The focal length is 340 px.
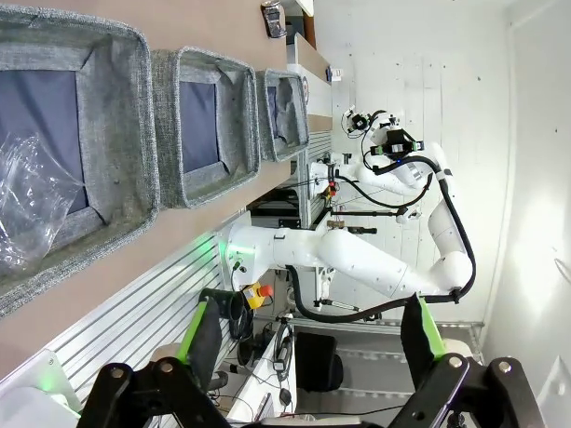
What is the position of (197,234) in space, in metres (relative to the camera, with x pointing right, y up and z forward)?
(-0.162, -0.038, 0.606)

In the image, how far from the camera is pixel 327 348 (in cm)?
252.2

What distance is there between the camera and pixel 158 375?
0.301 feet

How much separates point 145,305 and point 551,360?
9.941 feet

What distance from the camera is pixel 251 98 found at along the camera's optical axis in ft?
2.113

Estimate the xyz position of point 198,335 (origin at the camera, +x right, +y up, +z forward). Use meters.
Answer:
(-0.032, -0.044, 0.116)

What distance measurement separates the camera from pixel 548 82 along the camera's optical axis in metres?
2.097

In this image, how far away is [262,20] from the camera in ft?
2.755

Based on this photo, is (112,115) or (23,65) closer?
(23,65)

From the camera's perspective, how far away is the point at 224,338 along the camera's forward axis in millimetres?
1023

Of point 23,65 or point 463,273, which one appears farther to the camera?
point 463,273

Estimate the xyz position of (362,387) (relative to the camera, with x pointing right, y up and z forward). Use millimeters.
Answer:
(695, -1570, 2728)

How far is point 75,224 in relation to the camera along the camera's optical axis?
12.98 inches

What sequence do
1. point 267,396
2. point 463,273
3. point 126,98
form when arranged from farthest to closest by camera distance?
point 267,396
point 463,273
point 126,98

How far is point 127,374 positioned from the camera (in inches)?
3.49

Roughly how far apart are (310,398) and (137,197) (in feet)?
9.387

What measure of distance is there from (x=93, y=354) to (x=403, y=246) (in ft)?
11.667

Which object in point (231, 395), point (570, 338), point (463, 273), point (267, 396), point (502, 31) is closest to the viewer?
point (463, 273)

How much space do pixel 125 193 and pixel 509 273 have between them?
3921 millimetres

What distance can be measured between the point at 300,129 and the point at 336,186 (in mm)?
1639

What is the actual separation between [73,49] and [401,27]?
3583 millimetres

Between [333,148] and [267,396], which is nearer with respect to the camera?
[267,396]

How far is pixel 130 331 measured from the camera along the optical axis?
60.8cm
